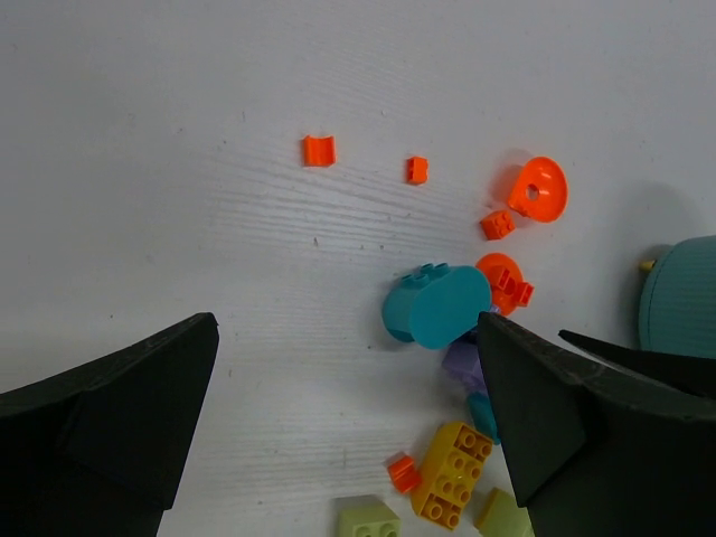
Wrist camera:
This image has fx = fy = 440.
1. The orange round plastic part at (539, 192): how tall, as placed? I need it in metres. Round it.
~0.02 m
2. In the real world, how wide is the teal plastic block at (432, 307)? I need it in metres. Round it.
~0.06 m
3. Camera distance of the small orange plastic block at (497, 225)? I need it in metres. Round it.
~0.30 m
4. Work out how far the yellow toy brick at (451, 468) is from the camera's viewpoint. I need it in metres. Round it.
~0.27 m
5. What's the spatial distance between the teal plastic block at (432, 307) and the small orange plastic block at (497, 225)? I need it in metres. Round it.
~0.09 m
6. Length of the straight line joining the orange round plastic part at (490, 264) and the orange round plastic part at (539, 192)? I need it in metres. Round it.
~0.07 m
